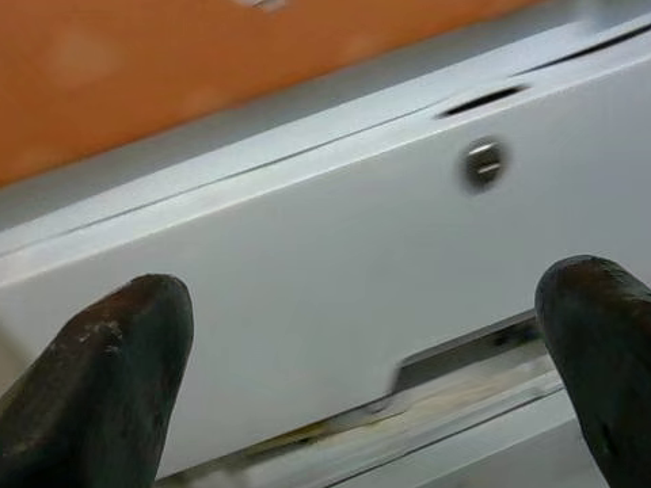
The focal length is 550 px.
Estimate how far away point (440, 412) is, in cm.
40.8
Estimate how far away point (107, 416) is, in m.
0.07
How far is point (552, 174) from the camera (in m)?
0.24
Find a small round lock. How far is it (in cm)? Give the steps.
Pixel: (483, 161)
Edge pixels: (466, 178), (503, 150)
Span in pixels = √((503 - 466)² + (178 - 150)²) = 46 px
Physical span ≈ 1.9 cm
Depth = focal length · physical span / span in pixels = 550 · 1.9 / 46 = 22.7 cm
